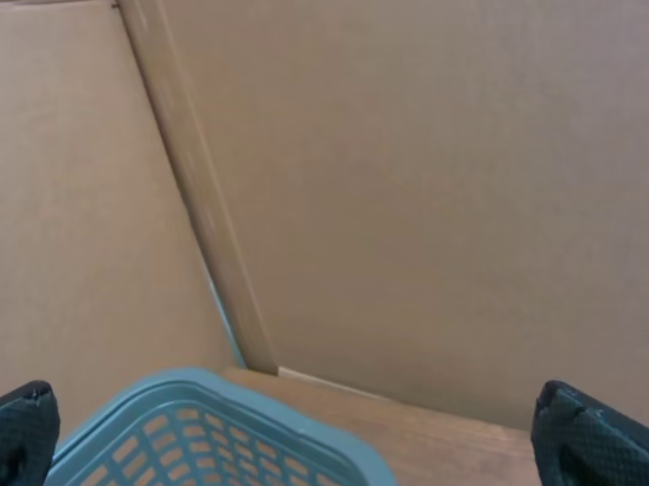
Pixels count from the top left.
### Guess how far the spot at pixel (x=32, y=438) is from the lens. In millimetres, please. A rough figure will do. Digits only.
82

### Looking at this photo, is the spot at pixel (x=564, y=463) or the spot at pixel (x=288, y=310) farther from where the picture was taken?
spot at pixel (x=288, y=310)

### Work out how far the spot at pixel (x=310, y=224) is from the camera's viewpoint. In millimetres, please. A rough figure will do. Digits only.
664

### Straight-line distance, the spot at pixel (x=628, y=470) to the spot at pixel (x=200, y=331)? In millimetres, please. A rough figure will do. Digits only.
858

